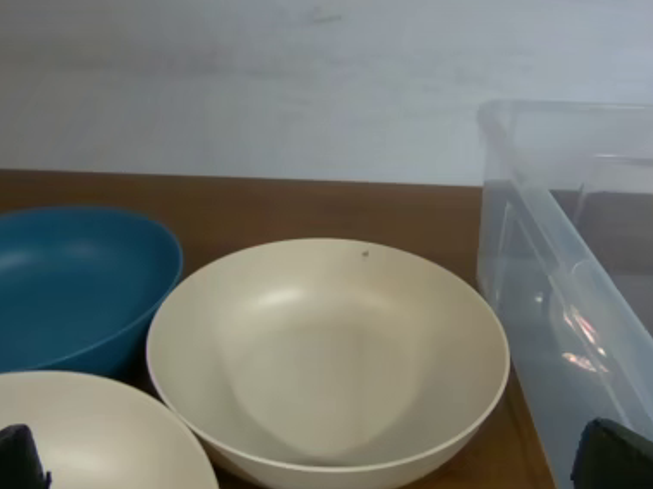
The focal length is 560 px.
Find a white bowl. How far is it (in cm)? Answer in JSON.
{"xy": [326, 350], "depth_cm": 37.1}
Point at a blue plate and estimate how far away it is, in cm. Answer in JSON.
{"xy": [28, 291], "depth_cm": 42.6}
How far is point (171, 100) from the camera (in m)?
0.594
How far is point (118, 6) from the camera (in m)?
0.550
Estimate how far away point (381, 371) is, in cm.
35.5
